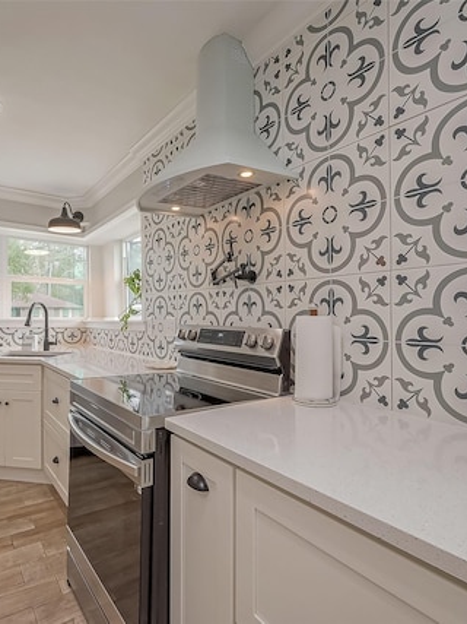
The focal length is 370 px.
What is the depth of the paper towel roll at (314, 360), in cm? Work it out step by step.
Endpoints: (318, 314), (317, 405)
True size: about 29.4 cm
Size in pixels = sqrt((318 - 317)^2 + (405 - 314)^2) = 91 px
Distance from the camera = focal length * true size / size in pixels = 370 * 29.4 / 91 = 119.5 cm
